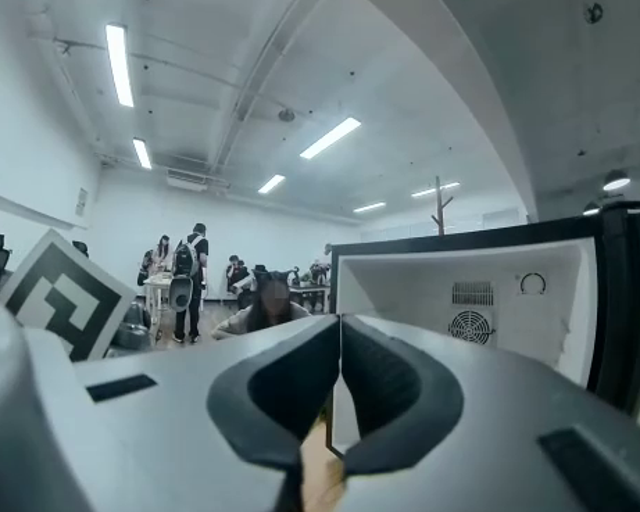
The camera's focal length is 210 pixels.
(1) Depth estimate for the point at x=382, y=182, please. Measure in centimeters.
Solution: 545.4 cm
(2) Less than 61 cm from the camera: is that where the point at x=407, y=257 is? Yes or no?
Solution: yes
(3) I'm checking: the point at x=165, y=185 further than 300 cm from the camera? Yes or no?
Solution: yes
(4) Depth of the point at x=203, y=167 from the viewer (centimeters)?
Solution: 431.9 cm
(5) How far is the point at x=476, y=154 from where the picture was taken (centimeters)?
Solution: 355.5 cm
